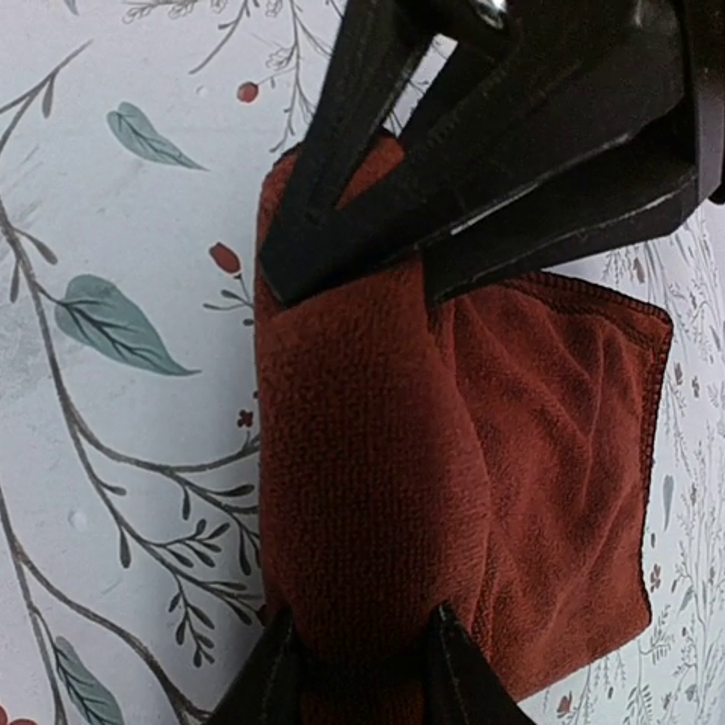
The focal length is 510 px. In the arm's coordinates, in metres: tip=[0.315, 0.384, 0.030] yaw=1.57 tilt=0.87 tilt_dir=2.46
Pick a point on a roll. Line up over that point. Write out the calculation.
Roll: pixel (354, 470)
Going straight down, the gripper lands at: (362, 621)
Gap right in the picture ≈ -0.012 m
Gap up in the picture ≈ 0.031 m
Picture right, in the arm's axes = (cos(yaw), sin(yaw)) = (cos(1.57), sin(1.57)) = (0.001, 1.000)
Picture up, in the arm's axes = (-sin(yaw), cos(yaw)) = (-1.000, 0.001)
Move = gap right × picture right + gap up × picture up = -0.012 × (0.001, 1.000) + 0.031 × (-1.000, 0.001) = (-0.031, -0.012) m
Target = tip + move = (0.315, 0.384) + (-0.031, -0.012) = (0.284, 0.372) m
Distance to move = √((-0.031)² + (-0.012)²) = 0.033 m
Lined up before moving (within 0.02 m)? 0.033 ≥ 0.02, so no
